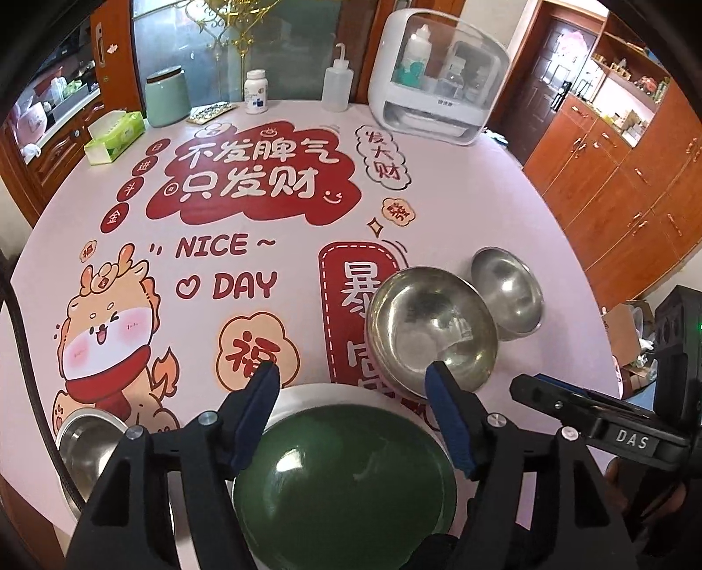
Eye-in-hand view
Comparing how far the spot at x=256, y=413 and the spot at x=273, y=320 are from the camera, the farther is the spot at x=273, y=320.
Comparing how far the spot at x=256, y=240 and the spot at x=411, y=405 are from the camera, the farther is the spot at x=256, y=240.
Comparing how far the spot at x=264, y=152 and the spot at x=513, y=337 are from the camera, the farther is the spot at x=264, y=152.
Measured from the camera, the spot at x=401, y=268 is 32cm away.
